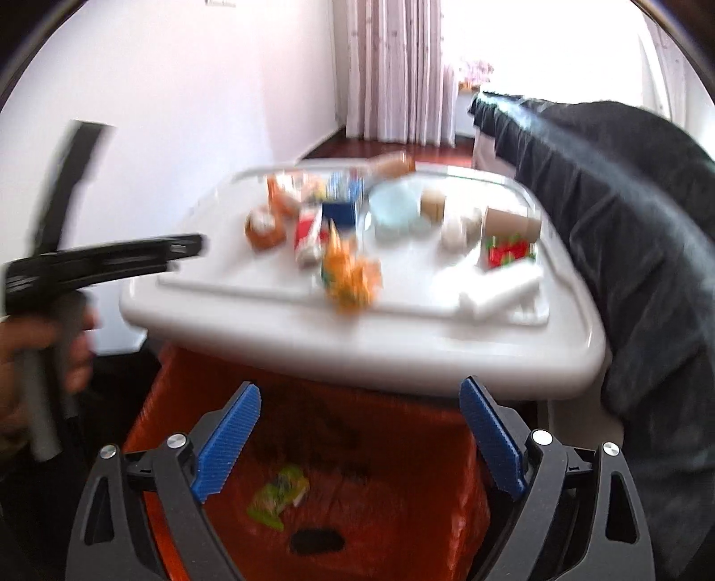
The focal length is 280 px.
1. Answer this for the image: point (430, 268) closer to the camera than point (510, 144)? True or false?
true
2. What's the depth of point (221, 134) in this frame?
27.7 inches
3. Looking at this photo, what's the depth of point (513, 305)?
10.2 inches
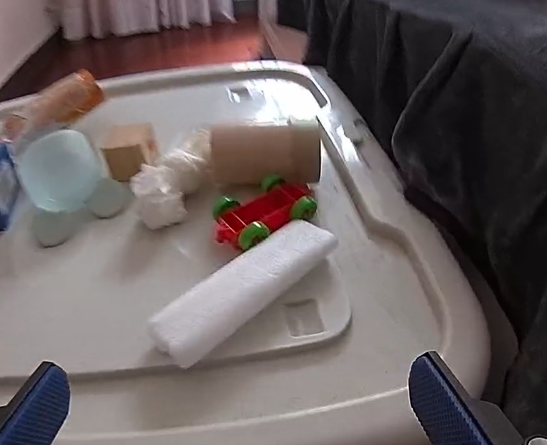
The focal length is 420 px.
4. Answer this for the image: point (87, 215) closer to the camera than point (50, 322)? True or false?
false
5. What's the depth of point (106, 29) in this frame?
69.5 inches
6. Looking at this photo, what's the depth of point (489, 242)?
10.4 inches
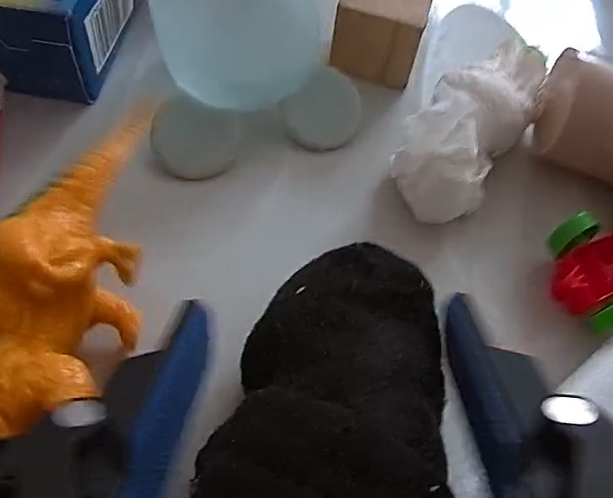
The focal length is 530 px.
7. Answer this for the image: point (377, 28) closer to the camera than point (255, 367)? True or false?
false
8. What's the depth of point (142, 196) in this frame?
6.6 inches
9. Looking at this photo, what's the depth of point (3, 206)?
6.2 inches
